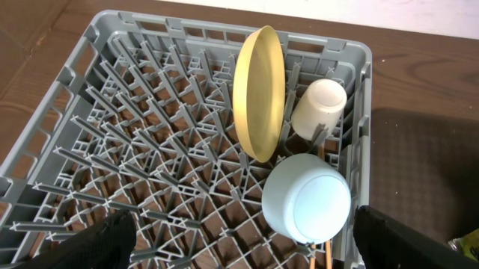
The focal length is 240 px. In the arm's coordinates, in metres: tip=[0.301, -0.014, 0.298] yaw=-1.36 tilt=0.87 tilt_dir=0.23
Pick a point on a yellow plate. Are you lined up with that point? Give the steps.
Yellow plate: pixel (258, 83)
Spot straight below the gripper: (243, 236)
Gap right in the image ≈ 0.022 m
Gap up in the image ≈ 0.215 m
Image right, in the arm's axes = (cos(yaw), sin(yaw)) = (cos(-1.36), sin(-1.36)) = (0.209, -0.978)
Image up, in the arm's axes = (-sin(yaw), cos(yaw)) = (0.978, 0.209)
Move = gap right × image right + gap up × image up = 0.022 × (0.209, -0.978) + 0.215 × (0.978, 0.209) = (0.215, 0.023) m
Goal = tip + move = (0.301, -0.014) + (0.215, 0.023) = (0.516, 0.009) m
Distance to move = √(0.215² + 0.023²) = 0.216 m
Lined up (within 0.02 m)? 0.216 ≥ 0.02, so no
